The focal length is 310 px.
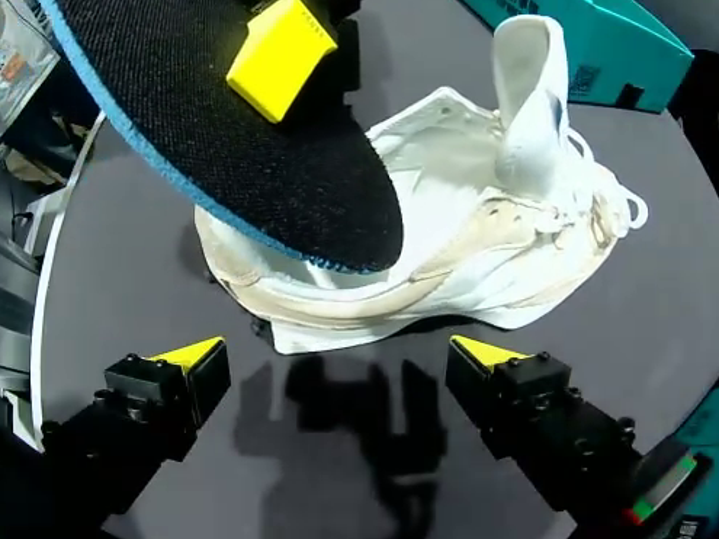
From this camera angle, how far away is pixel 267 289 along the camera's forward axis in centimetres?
11.5

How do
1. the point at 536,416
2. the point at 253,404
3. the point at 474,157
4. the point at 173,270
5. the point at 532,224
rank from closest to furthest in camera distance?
the point at 536,416 → the point at 532,224 → the point at 474,157 → the point at 253,404 → the point at 173,270

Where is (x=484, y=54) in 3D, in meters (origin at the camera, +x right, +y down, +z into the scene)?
(0.169, -0.270, 0.303)

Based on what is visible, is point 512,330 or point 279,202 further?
point 512,330

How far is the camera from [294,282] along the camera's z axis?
121 millimetres

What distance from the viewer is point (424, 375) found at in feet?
0.62

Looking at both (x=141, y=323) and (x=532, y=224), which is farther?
(x=141, y=323)

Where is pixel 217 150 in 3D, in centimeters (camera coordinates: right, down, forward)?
(-3.1, -2.5, 5.8)

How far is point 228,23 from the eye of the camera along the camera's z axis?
0.06 meters

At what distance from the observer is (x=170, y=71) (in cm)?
4.7

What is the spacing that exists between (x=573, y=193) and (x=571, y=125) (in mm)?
230

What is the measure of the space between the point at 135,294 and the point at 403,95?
1.037ft

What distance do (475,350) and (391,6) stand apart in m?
0.51

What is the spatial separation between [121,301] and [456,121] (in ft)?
0.93

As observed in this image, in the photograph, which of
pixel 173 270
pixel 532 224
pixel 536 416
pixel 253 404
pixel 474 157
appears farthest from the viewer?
pixel 173 270

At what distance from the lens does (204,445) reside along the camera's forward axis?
0.567ft

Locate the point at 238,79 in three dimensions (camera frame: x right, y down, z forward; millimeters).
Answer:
(-30, -48, 63)

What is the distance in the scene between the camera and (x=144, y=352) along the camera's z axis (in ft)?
0.64

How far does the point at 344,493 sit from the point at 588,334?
20.7 centimetres

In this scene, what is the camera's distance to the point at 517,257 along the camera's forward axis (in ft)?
0.44

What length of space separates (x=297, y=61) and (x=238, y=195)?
0.05m

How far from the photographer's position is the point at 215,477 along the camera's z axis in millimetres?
164

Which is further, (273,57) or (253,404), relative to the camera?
(253,404)
